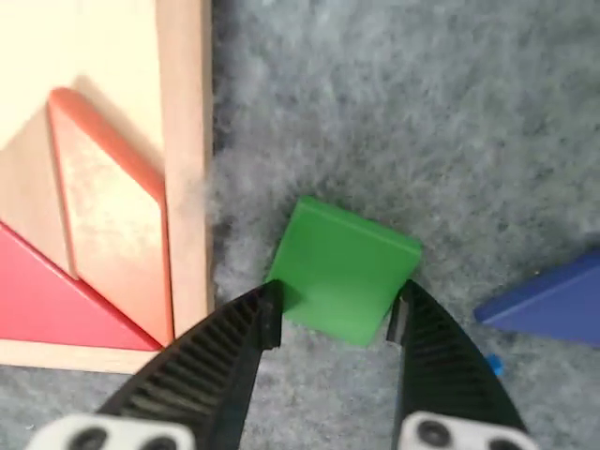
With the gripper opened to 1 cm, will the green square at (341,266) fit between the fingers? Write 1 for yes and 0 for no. 0
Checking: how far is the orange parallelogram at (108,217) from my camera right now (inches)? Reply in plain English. The camera sees the orange parallelogram at (108,217) at a depth of 4.4 in.
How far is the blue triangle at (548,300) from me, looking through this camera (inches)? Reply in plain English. From the lens, the blue triangle at (548,300) is about 4.6 in away.
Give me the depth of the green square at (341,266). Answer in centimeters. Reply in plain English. The green square at (341,266) sits 11.7 cm from the camera.
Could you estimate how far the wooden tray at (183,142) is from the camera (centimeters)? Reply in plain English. Seen from the camera, the wooden tray at (183,142) lies at a depth of 10.2 cm.
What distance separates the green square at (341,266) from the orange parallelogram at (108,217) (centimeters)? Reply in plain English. A straight line from the green square at (341,266) to the orange parallelogram at (108,217) would be 6.3 cm long.
